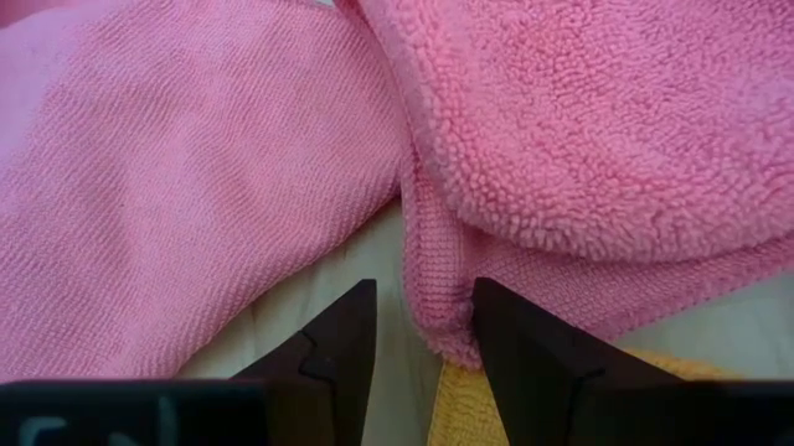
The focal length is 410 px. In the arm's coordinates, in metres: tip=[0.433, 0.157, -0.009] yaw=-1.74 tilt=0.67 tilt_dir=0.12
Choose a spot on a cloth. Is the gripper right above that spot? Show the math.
Cloth: pixel (467, 423)
Going straight down, the gripper lands at: (432, 293)
Gap right in the picture ≈ 0.009 m
Gap up in the picture ≈ -0.032 m
Picture right, in the arm's axes = (cos(yaw), sin(yaw)) = (cos(-1.74), sin(-1.74)) = (-0.168, -0.986)
Picture up, in the arm's axes = (-sin(yaw), cos(yaw)) = (0.986, -0.168)
Move = gap right × picture right + gap up × picture up = 0.009 × (-0.168, -0.986) + (-0.032) × (0.986, -0.168) = (-0.033, -0.003) m
Target = tip + move = (0.433, 0.157) + (-0.033, -0.003) = (0.400, 0.154) m
Length of the move = √((-0.033)² + (-0.003)²) = 0.033 m
Lined up (within 0.02 m)? 0.033 ≥ 0.02, so no
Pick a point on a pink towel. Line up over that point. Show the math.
Pink towel: pixel (572, 124)
Going straight down, the gripper lands at: (432, 293)
Gap right in the picture ≈ 0.039 m
Gap up in the picture ≈ 0.042 m
Picture right, in the arm's axes = (cos(yaw), sin(yaw)) = (cos(-1.74), sin(-1.74)) = (-0.168, -0.986)
Picture up, in the arm's axes = (-sin(yaw), cos(yaw)) = (0.986, -0.168)
Move = gap right × picture right + gap up × picture up = 0.039 × (-0.168, -0.986) + 0.042 × (0.986, -0.168) = (0.035, -0.046) m
Target = tip + move = (0.433, 0.157) + (0.035, -0.046) = (0.468, 0.111) m
Length of the move = √(0.035² + (-0.046)²) = 0.058 m
Lined up to begin with (within 0.02 m)? 0.058 ≥ 0.02, so no
